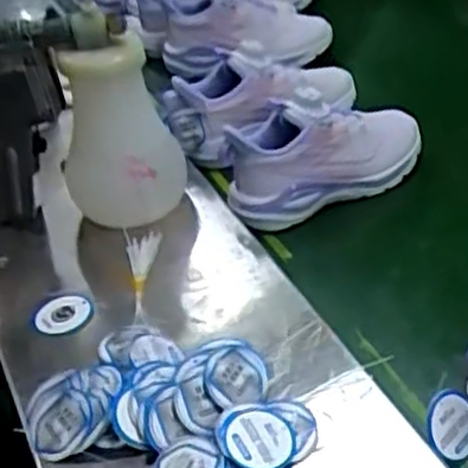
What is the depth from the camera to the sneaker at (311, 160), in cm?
80.1
